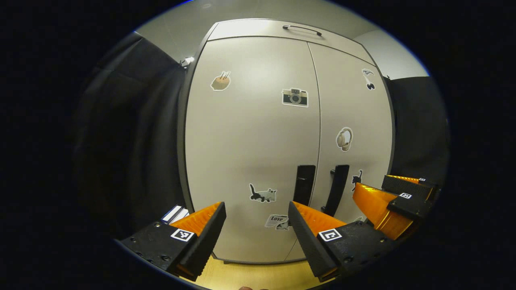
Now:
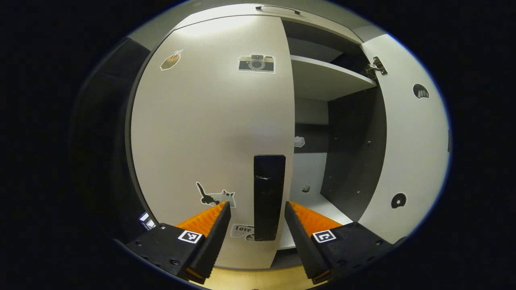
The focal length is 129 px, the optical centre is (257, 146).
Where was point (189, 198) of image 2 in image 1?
[239, 196]
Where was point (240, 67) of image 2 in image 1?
[284, 100]
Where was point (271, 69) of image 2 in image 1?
[305, 103]
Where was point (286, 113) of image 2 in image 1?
[315, 136]
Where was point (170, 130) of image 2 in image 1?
[229, 144]
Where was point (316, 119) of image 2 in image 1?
hidden
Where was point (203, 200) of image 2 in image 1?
[252, 197]
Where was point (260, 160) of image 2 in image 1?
[302, 168]
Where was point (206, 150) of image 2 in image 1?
[260, 160]
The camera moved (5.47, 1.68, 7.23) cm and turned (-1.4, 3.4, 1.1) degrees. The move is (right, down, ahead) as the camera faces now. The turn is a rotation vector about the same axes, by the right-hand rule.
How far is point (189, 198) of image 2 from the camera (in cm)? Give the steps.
Match in image 1: (239, 196)
Lens distortion: too large to triangulate
Depth by eye ≈ 15.7 cm
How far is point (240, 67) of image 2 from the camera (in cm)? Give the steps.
Match in image 1: (284, 100)
Lens distortion: too large to triangulate
Depth by eye ≈ 13.7 cm
